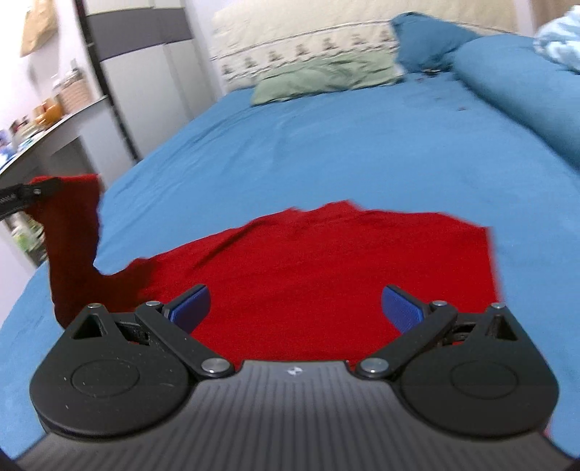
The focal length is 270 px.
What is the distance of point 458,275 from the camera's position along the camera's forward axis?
0.813 feet

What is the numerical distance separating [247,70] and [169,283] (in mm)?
1496

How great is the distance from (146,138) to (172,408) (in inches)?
51.29

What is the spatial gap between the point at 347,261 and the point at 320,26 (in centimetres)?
142.5

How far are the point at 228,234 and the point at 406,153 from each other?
0.357m

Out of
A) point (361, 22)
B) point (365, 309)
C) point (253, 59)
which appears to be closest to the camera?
point (365, 309)

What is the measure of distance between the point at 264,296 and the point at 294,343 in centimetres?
7.4

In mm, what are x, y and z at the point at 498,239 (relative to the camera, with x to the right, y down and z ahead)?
(252, 10, 264)

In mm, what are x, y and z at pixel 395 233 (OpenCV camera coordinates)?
(125, 3, 320)

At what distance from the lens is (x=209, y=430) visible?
0.040 metres

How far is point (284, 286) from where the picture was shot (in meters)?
0.302

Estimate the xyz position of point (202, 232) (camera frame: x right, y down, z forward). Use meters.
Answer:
(-0.153, 0.002, 0.430)

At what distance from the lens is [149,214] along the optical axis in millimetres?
540

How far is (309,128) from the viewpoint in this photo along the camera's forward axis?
2.259 feet

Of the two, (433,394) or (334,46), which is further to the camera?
(334,46)

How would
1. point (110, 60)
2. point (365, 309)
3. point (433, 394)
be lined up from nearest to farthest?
point (433, 394) → point (365, 309) → point (110, 60)

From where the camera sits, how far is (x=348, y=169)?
47.2 centimetres

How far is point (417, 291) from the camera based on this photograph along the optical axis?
0.250 metres

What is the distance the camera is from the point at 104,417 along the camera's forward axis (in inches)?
1.38

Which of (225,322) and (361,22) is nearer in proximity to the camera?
(225,322)

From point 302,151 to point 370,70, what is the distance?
62.3 cm

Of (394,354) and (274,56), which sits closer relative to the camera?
(394,354)

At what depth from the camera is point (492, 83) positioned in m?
0.503
